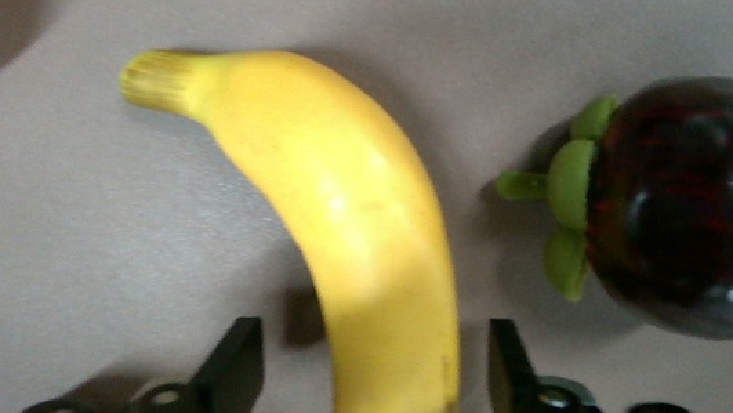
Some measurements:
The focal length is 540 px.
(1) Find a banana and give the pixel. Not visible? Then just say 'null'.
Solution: x=348, y=207
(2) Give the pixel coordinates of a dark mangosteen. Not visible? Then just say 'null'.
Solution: x=707, y=207
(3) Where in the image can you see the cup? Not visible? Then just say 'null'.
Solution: null
